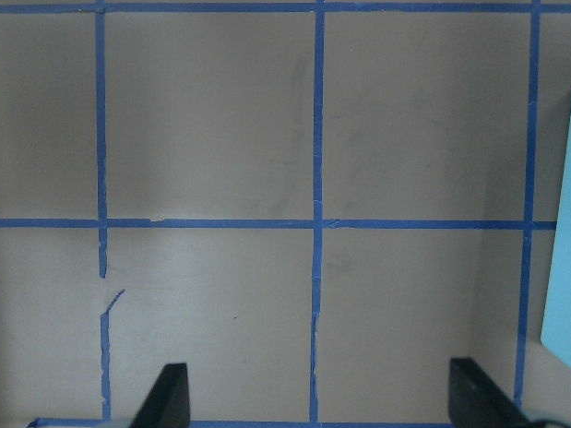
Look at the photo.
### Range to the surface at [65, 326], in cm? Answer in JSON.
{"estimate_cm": 50.1}

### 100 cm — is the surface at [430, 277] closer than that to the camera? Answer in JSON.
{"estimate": true}

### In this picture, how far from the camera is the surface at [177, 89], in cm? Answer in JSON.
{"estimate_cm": 47.7}

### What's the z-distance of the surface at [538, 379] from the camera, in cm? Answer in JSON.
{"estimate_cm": 49.7}

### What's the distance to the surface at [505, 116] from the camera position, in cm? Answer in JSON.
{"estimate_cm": 47.3}

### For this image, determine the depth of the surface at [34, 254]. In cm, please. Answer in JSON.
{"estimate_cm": 49.4}

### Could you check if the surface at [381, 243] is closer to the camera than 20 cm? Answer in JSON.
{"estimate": false}

